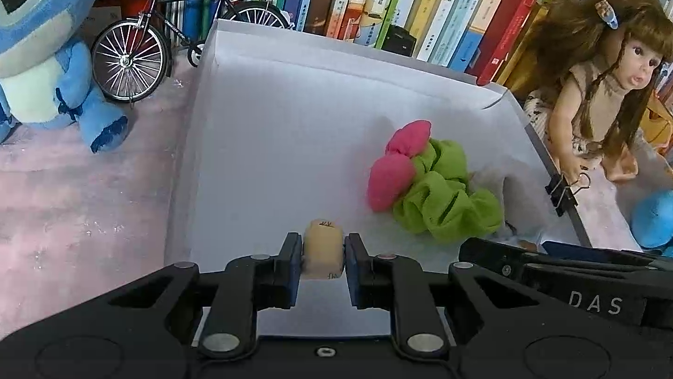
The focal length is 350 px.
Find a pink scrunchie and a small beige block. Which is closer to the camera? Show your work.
Pink scrunchie: at (398, 167), depth ≈ 19.9 cm
Small beige block: at (323, 248), depth ≈ 13.0 cm
Comparison: 13.0 < 19.9
Answer: small beige block
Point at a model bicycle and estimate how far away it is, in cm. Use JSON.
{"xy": [164, 36], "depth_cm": 24.7}
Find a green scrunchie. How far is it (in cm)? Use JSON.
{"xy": [445, 199], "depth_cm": 18.9}
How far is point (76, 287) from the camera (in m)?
0.147
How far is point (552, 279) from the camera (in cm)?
10.7
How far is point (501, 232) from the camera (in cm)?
21.3
